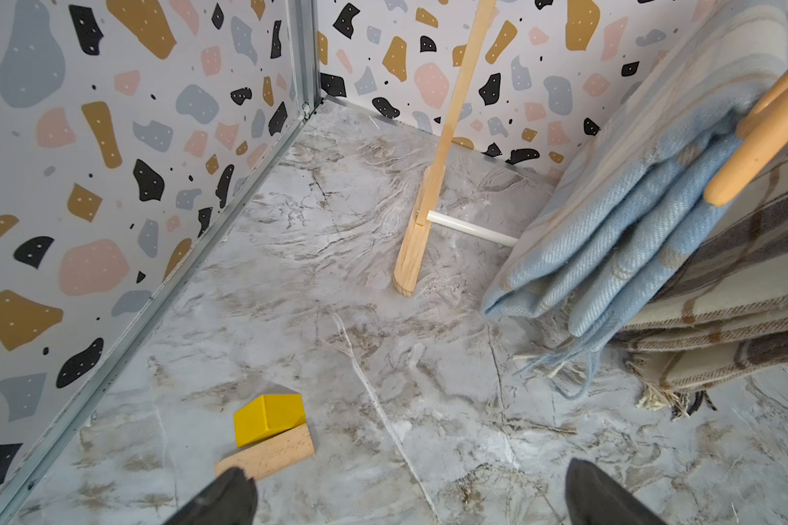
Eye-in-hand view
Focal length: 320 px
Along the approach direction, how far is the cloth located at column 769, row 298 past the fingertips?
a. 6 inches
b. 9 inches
a
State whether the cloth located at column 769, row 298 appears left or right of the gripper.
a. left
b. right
b
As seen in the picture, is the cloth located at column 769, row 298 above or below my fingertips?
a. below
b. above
b
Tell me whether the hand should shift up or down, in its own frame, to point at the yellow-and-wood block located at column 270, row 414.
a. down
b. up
a
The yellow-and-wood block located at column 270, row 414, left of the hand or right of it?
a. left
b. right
a
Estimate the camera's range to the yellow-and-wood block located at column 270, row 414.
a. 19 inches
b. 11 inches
b
